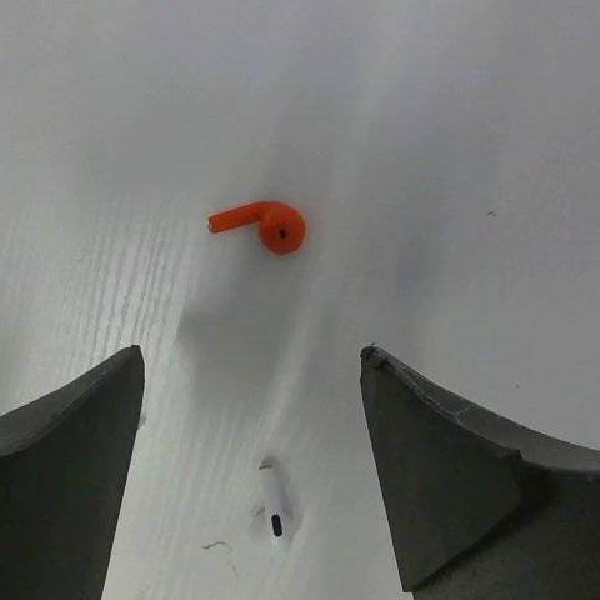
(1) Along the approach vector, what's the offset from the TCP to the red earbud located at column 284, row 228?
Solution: Around 3.5cm
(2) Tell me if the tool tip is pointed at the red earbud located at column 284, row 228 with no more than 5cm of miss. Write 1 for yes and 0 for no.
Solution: 1
